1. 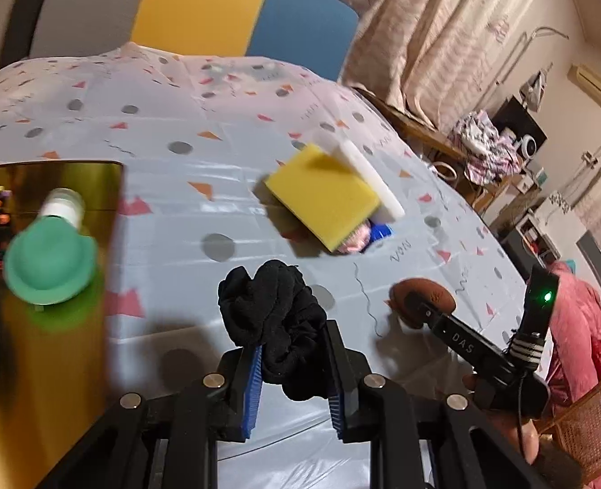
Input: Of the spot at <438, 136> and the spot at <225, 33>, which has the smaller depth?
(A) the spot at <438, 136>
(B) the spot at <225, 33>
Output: B
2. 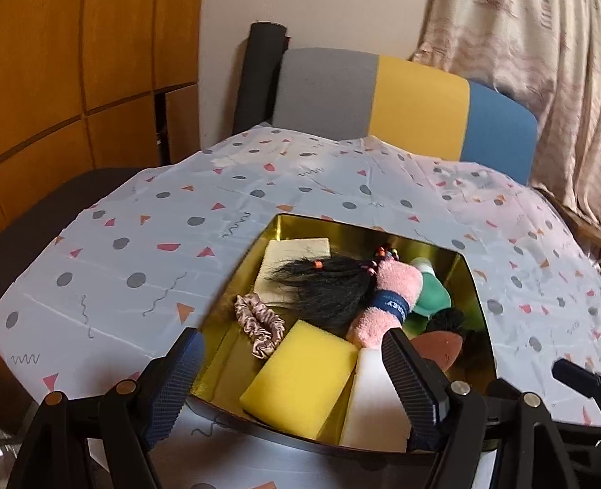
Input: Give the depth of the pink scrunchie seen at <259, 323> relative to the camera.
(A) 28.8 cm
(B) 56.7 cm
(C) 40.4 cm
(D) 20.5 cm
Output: A
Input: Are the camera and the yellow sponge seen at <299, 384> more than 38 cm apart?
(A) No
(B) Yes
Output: A
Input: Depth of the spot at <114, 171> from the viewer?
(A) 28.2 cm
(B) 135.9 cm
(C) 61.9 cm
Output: C
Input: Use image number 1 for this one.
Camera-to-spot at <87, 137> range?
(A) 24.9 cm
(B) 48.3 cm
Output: A
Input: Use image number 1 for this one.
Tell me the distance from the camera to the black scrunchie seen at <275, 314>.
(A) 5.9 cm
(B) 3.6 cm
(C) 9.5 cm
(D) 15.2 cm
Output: C
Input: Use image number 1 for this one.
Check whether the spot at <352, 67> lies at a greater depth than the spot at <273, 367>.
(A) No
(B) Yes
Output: B
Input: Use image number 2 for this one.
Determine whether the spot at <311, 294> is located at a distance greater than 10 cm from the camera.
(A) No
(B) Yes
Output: B
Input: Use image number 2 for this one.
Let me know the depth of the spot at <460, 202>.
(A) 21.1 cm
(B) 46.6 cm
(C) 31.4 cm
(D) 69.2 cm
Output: D
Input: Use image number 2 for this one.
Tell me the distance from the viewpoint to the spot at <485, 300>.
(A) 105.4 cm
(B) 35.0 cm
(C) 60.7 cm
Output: B
